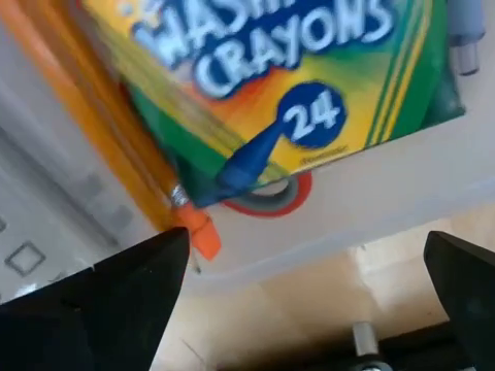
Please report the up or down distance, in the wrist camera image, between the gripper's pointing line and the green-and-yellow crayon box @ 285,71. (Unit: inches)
up 2.1 in
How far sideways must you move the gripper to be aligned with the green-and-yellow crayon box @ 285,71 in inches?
left 0.3 in
